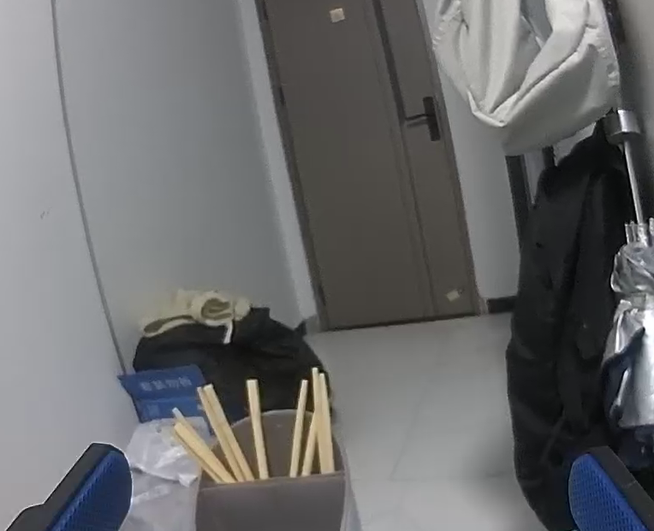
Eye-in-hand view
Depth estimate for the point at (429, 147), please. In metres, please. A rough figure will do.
2.47 m
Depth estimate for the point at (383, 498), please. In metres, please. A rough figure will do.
1.19 m
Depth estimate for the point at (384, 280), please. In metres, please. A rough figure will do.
2.69 m
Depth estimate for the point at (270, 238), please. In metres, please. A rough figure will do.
2.59 m
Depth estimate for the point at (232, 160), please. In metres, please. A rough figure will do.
2.32 m
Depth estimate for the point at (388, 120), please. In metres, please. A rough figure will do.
2.51 m
